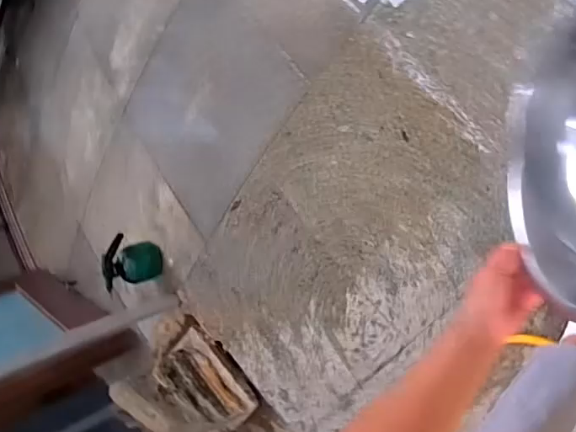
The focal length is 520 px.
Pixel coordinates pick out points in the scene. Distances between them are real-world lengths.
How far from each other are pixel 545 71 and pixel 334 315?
90.9cm

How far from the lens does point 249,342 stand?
153.6 centimetres

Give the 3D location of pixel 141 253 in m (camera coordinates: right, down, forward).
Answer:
(-0.493, 0.120, 1.659)

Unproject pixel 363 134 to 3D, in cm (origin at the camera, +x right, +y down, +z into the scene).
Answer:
(17.1, -18.6, 117.3)

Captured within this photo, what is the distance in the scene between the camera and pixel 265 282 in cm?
144.0

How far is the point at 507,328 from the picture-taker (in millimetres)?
505

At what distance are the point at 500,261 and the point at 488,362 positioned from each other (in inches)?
5.15

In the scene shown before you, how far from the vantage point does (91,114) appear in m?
1.94

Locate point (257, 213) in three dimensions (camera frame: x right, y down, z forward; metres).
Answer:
(-0.084, -0.006, 1.418)

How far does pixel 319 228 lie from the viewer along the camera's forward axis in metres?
1.30

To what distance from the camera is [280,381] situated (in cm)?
147.3

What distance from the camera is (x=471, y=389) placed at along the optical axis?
0.47 meters

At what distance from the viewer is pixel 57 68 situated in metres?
2.26

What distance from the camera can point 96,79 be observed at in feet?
6.29

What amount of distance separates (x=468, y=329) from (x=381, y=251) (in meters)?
0.71
